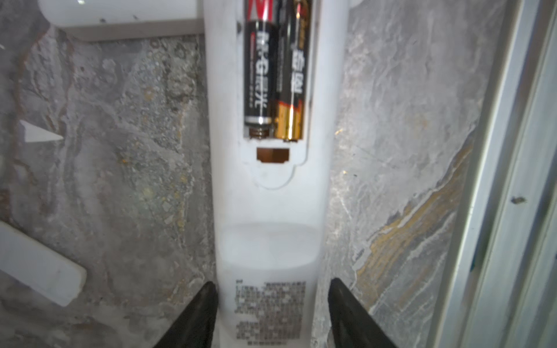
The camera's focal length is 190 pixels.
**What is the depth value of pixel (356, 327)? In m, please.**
0.065 m

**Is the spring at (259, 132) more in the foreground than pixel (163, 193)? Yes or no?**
Yes

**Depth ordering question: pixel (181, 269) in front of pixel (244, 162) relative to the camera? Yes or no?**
No

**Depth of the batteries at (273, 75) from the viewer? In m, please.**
0.066 m

